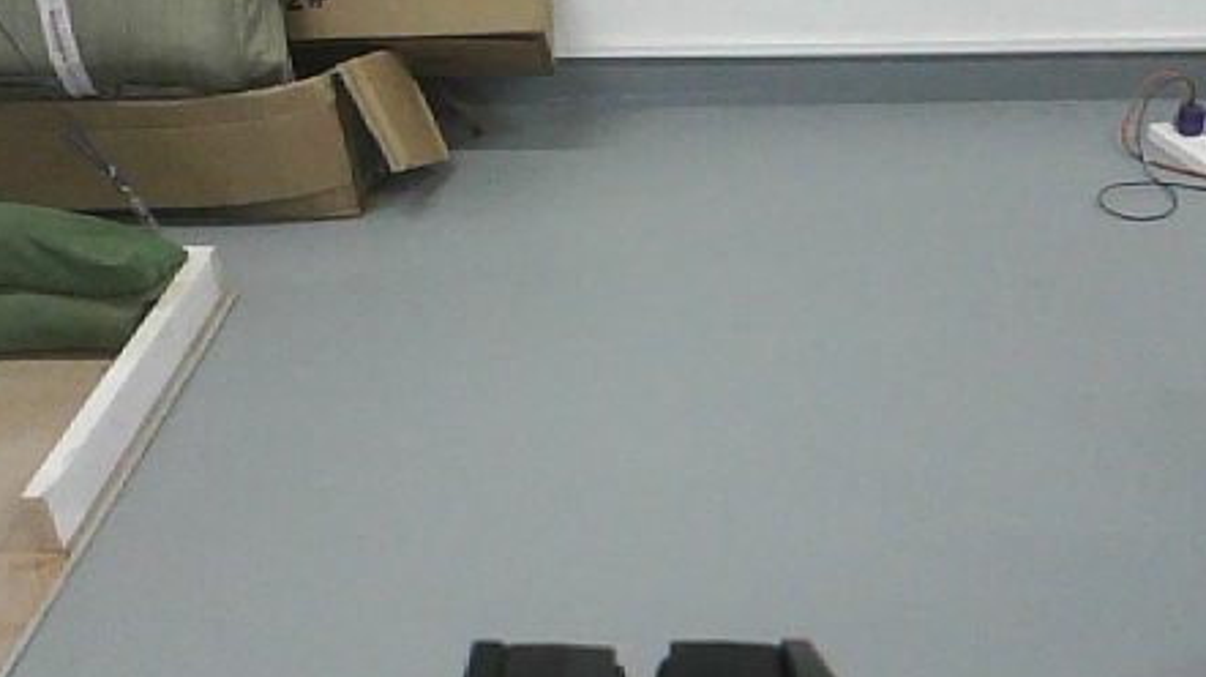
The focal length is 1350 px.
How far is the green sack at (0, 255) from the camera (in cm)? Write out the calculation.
Real size ~ 12.3 cm
Endpoints: (0, 288), (2, 203)
Size in pixels = sqrt((2 - 0)**2 + (288 - 203)**2) = 85 px
Distance from the camera = focal length * real size / size in pixels = 1350 * 12.3 / 85 = 195.4 cm
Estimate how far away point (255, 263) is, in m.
2.28
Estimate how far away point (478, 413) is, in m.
1.85
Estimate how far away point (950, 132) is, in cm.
271.3
